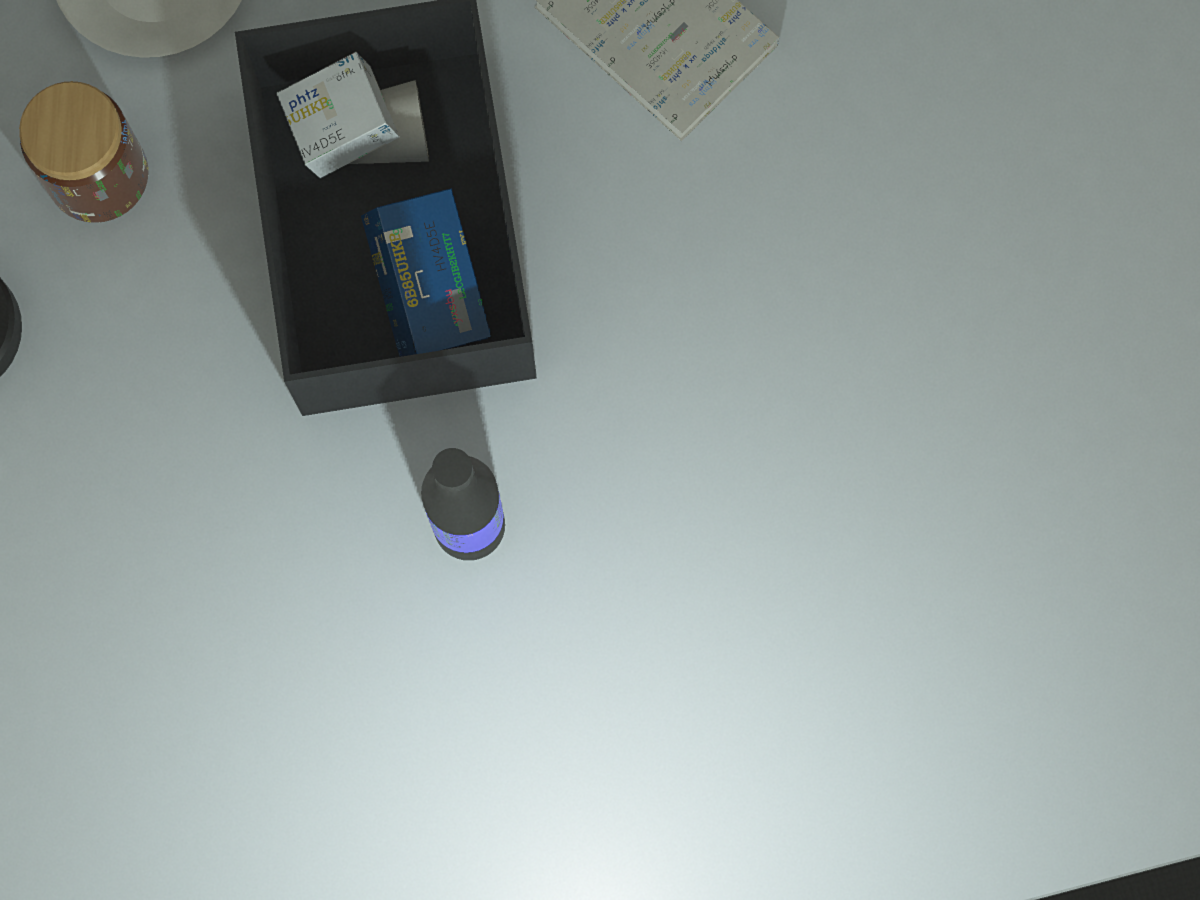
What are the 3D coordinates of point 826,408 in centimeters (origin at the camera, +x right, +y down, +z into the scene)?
(19.1, -3.5, 210.7)

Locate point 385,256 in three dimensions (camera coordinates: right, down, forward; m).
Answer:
(-0.175, -0.158, 2.042)

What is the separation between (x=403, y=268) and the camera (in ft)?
6.65

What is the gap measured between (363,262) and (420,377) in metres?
0.14

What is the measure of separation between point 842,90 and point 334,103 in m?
0.44

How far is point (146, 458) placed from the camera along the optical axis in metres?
2.10

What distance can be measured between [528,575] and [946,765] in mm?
376

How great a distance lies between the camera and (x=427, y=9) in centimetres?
206.2

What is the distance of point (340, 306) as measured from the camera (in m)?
2.12

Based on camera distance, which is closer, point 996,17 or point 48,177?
point 48,177

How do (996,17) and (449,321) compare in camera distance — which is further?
(996,17)

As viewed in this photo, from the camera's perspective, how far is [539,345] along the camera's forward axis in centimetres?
212.0

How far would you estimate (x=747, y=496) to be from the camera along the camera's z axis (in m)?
2.09

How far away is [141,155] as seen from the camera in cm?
211.8

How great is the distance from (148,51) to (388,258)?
31.5 cm

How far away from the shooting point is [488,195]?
2146mm

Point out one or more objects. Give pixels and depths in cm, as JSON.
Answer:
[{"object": "box", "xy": [426, 274], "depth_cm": 203.2}]
